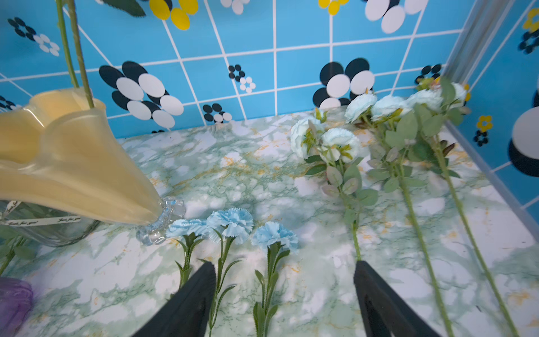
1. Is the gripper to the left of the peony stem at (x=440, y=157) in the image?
Yes.
